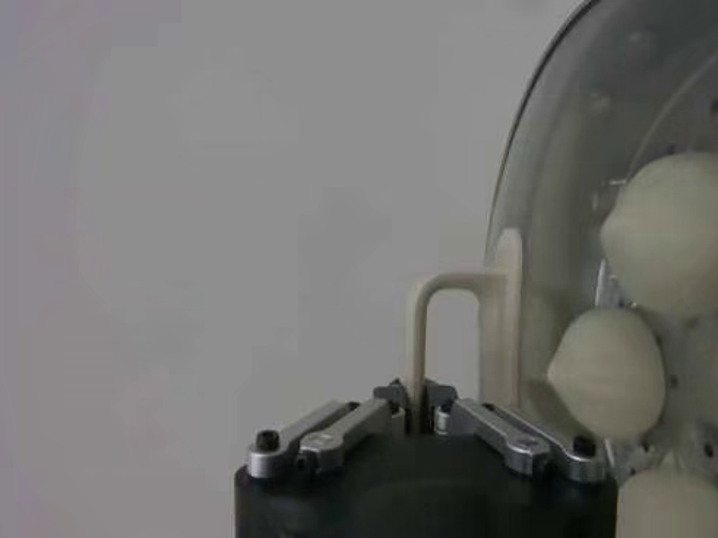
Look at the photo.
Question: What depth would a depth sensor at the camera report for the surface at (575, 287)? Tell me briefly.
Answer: 294 millimeters, roughly.

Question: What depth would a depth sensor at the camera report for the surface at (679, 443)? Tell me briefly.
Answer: 233 millimeters, roughly.

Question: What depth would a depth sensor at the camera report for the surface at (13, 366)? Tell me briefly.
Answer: 513 millimeters, roughly.

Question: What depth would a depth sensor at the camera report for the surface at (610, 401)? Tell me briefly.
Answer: 246 millimeters, roughly.

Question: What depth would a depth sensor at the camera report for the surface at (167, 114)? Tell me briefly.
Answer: 506 millimeters, roughly.

